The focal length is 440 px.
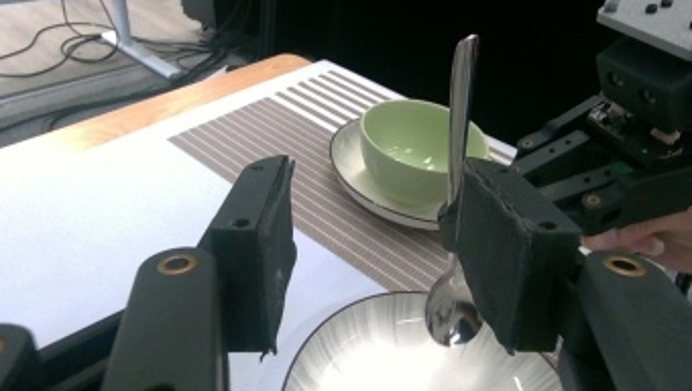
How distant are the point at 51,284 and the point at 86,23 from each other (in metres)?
2.283

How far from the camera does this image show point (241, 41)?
195.6 centimetres

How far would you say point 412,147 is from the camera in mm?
465

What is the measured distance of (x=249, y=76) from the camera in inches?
25.21

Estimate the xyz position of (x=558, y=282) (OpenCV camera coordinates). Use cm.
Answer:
(3.8, 1.5, 7.8)

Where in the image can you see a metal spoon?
(458, 129)

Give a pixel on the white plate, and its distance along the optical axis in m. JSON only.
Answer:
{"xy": [395, 383], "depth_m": 0.283}

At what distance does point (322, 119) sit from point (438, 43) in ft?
3.100

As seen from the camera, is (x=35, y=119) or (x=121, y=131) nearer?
(x=121, y=131)

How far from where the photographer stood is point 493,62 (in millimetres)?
1261

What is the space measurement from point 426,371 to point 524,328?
230 millimetres

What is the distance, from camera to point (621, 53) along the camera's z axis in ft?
0.630

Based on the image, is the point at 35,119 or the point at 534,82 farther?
the point at 35,119

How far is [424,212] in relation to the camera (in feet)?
1.318

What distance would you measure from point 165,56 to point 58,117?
24.51 inches

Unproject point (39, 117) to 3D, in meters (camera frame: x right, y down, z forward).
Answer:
(-1.060, -0.271, 1.521)

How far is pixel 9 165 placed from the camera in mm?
416

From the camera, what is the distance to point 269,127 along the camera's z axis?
20.16 inches

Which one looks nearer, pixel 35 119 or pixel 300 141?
pixel 300 141
